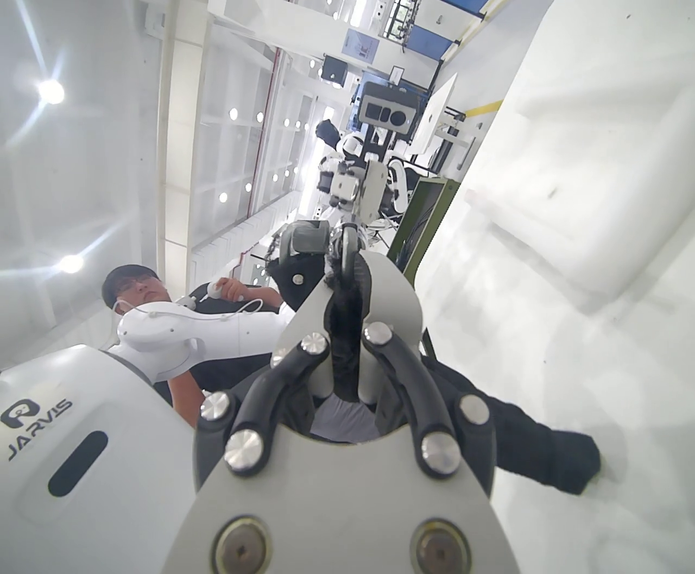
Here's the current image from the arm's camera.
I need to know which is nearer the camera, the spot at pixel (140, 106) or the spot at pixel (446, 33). The spot at pixel (140, 106)
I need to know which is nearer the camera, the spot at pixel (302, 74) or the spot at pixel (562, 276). The spot at pixel (562, 276)
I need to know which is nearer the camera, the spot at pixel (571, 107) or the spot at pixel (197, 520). The spot at pixel (197, 520)
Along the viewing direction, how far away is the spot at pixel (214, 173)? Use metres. 4.51 m
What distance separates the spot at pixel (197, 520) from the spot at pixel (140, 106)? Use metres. 4.38 m
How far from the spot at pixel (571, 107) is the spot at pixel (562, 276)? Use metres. 0.17 m
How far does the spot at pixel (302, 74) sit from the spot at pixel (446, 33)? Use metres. 2.86 m
